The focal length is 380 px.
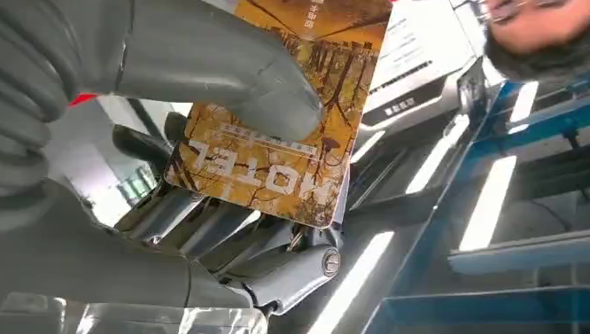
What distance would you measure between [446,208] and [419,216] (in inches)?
19.08

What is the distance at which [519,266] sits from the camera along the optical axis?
2.226m

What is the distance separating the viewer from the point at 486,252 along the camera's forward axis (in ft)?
7.671

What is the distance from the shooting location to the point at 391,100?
5.600 meters

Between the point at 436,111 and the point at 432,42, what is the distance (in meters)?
1.095

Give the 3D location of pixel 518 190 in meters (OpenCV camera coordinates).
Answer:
(1.741, 0.179, 2.893)

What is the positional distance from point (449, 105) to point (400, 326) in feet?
11.546

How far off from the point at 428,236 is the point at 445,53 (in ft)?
12.095

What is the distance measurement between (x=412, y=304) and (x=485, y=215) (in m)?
0.899

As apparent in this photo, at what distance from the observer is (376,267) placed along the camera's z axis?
2.935 metres

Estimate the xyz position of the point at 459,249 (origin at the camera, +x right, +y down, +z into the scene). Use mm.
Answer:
(1102, 552, 2510)

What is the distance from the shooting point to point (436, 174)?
384.8 centimetres

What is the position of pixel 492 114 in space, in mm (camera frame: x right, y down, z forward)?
(2340, -619, 4419)

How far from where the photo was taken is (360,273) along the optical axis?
293.6 centimetres

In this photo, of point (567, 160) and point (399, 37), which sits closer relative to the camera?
point (567, 160)

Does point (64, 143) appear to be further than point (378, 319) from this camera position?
Yes

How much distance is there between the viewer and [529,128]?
143.27 inches

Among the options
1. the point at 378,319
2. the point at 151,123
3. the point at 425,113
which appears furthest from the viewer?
the point at 425,113

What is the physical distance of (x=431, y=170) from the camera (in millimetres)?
3941

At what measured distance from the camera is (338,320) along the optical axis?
258.4 centimetres

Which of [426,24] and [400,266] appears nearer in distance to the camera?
[400,266]

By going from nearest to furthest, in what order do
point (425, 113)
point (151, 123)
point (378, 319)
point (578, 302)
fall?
point (578, 302), point (378, 319), point (151, 123), point (425, 113)

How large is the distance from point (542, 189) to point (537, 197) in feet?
0.267
